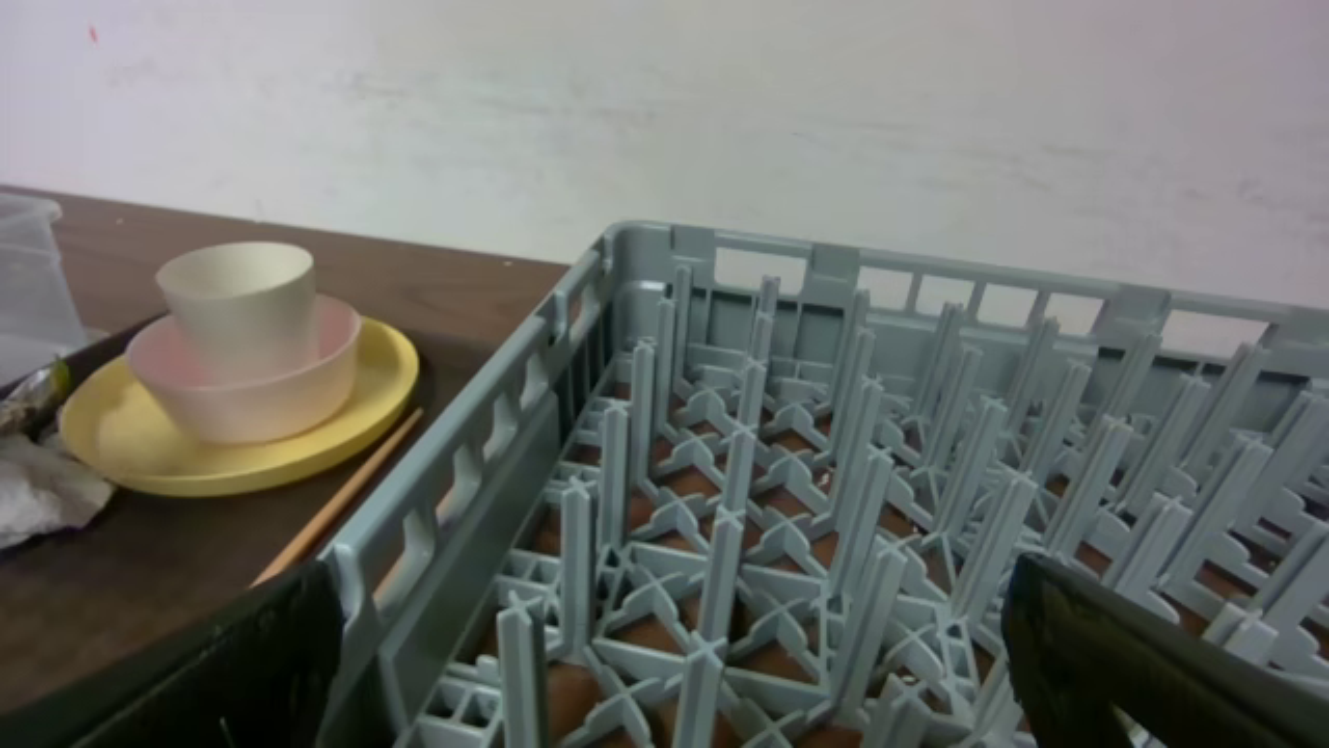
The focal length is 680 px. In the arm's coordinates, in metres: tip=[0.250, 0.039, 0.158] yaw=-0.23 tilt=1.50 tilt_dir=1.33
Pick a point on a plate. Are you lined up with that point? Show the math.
Plate: pixel (117, 433)
Going straight down, the gripper lands: below the picture
Gap right in the picture: about -0.293 m
Gap up in the picture: about 0.237 m
Picture right, in the arm's axes = (cos(yaw), sin(yaw)) = (cos(-0.23), sin(-0.23)) = (0.974, -0.228)
Picture up, in the arm's axes = (-sin(yaw), cos(yaw)) = (0.228, 0.974)
Move = gap right * picture right + gap up * picture up = -0.293 * (0.974, -0.228) + 0.237 * (0.228, 0.974) = (-0.231, 0.298) m
New position = tip + move = (0.250, 0.039) + (-0.231, 0.298) = (0.019, 0.337) m
Length of the move = sqrt((-0.231)^2 + 0.298^2) = 0.377 m
Lined up (within 0.02 m)? 0.377 >= 0.02, so no
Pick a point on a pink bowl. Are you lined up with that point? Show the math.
Pink bowl: pixel (264, 408)
Going straight down, the gripper lands: below the picture
Gap right in the picture: about -0.206 m
Gap up in the picture: about 0.235 m
Picture right, in the arm's axes = (cos(yaw), sin(yaw)) = (cos(-0.23), sin(-0.23)) = (0.974, -0.228)
Picture up, in the arm's axes = (-sin(yaw), cos(yaw)) = (0.228, 0.974)
Move = gap right * picture right + gap up * picture up = -0.206 * (0.974, -0.228) + 0.235 * (0.228, 0.974) = (-0.147, 0.276) m
New position = tip + move = (0.250, 0.039) + (-0.147, 0.276) = (0.103, 0.315) m
Length of the move = sqrt((-0.147)^2 + 0.276^2) = 0.313 m
Lined up (within 0.02 m)? 0.313 >= 0.02, so no
